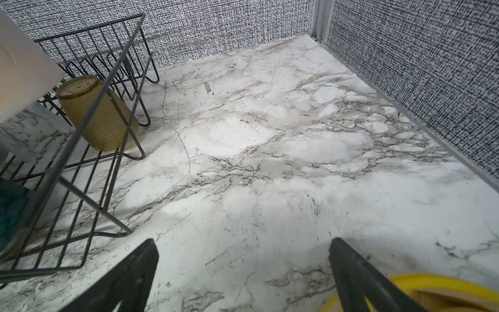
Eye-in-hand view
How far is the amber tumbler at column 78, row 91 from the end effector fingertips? 273 mm.
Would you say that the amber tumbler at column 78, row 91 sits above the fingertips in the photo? Yes.
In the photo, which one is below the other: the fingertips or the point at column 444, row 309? The point at column 444, row 309.
